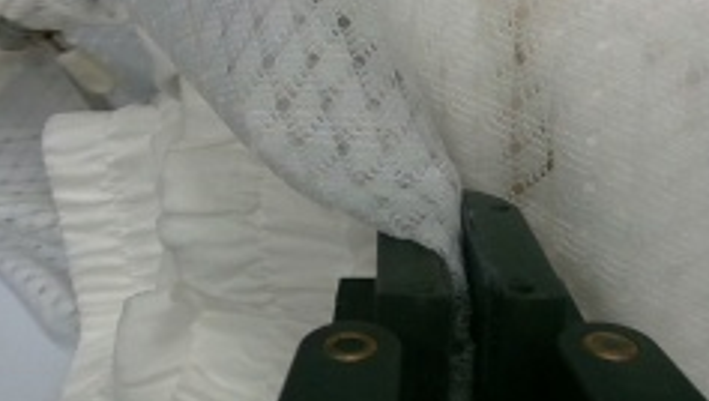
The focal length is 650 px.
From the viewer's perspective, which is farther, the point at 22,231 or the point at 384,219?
the point at 22,231

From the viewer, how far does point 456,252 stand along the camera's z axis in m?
0.094

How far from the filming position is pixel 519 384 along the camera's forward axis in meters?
0.079

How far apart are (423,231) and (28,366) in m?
0.167

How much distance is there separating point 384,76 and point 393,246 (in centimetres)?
2.6

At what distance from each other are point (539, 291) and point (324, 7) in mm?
55

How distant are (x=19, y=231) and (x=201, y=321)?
2.66 inches

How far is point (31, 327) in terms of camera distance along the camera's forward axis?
0.213m

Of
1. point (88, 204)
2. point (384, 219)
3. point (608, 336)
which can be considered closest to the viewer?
point (608, 336)

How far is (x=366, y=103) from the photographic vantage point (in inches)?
3.89

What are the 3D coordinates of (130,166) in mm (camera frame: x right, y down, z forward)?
(-69, -11, 203)

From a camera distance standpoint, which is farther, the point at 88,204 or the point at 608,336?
the point at 88,204

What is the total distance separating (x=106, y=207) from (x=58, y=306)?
0.037 metres

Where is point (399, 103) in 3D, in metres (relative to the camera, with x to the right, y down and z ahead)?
(0.007, -0.015, 0.099)

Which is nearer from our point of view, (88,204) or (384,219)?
(384,219)

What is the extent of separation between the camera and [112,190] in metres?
0.203

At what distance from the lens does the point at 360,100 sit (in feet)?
0.326

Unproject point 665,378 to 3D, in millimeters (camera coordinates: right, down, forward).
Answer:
(33, 19, 66)

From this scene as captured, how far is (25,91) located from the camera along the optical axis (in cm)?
21.4

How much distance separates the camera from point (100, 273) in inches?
7.98

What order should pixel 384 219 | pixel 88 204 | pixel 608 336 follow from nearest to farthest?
pixel 608 336 < pixel 384 219 < pixel 88 204

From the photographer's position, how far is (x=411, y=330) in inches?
3.23
